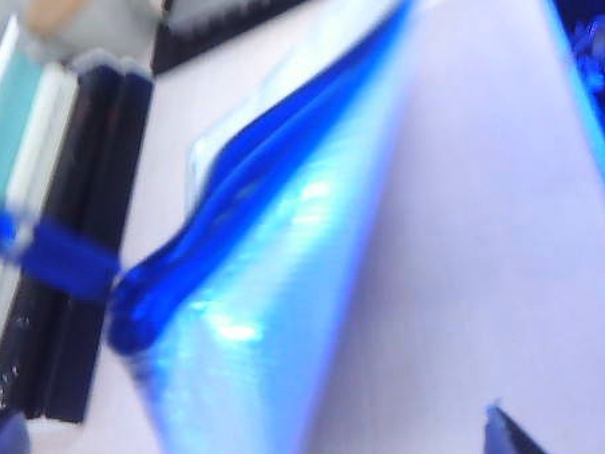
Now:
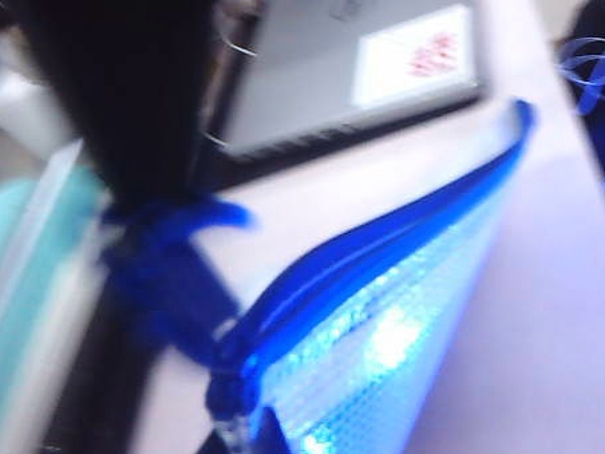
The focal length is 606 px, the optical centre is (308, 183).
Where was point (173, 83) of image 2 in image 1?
moved
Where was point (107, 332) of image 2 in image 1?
[71, 215]
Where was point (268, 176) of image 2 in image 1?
[218, 47]
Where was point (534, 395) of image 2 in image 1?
[468, 224]
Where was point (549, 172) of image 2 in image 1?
[491, 3]
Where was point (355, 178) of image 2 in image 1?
[302, 38]
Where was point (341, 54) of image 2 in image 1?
out of view
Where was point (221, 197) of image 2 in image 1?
[175, 75]
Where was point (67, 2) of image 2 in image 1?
moved
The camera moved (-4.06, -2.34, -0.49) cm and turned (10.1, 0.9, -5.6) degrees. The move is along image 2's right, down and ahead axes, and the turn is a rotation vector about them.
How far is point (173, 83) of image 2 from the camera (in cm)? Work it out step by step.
Match in image 1: it moved, so can't triangulate
Depth by eye ≈ 9.0 cm
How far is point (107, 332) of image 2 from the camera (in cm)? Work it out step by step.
Match in image 1: (71, 215)
Lens distortion: small
Corrected for the turn = (71, 215) rotated by (-10.1, -0.9, 5.6) degrees = (47, 300)
Shift in x = 47 - 107 = -60 px
Pixels from centre = 47 - 308 = -261 px
Depth = (focal length · move right - pixels from centre · move ahead) / shift = (606 · (-4.06) - (-261) · (-0.49)) / (-60) = (-2460.36 - 127.89) / (-60) = -2588.25 / (-60) = 43.1 cm
